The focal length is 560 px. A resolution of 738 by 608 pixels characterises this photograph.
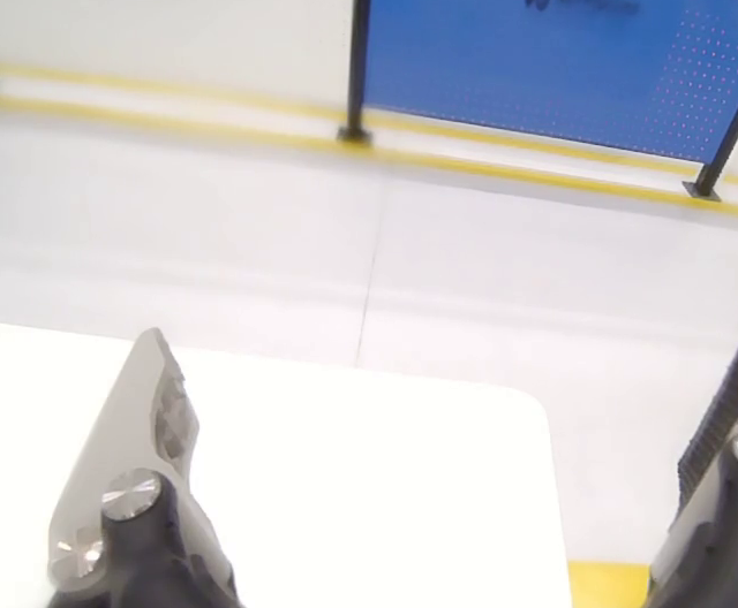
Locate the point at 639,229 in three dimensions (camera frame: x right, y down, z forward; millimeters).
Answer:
(938, -263, 1815)

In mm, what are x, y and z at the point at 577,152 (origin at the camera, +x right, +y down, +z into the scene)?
(827, -613, 2122)

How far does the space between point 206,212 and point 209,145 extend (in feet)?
1.271

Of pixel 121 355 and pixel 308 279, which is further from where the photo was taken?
pixel 308 279

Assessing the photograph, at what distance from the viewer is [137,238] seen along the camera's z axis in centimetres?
165.7

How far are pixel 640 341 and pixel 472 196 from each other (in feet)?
2.531

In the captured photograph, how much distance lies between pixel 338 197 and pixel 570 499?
1174 mm

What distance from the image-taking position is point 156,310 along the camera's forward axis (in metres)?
1.468

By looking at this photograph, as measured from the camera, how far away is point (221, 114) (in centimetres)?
217.2

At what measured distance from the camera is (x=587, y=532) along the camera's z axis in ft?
3.424

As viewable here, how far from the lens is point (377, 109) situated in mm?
2146

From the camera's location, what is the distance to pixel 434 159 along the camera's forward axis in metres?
2.046

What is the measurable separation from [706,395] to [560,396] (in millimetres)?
398

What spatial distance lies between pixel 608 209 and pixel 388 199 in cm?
79.7

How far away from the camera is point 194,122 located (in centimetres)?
212.2

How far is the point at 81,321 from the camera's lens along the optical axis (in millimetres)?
1433

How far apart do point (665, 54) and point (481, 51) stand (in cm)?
67.4

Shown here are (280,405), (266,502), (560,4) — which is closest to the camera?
(266,502)

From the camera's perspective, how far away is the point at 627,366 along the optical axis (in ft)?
4.475

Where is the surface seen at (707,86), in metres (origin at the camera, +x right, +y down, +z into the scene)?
(1.260, -0.825, 1.881)

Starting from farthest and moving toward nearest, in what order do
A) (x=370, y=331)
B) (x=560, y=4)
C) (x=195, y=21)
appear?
(x=195, y=21), (x=560, y=4), (x=370, y=331)

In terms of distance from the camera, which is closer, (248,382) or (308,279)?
(248,382)

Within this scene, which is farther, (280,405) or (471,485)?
(280,405)
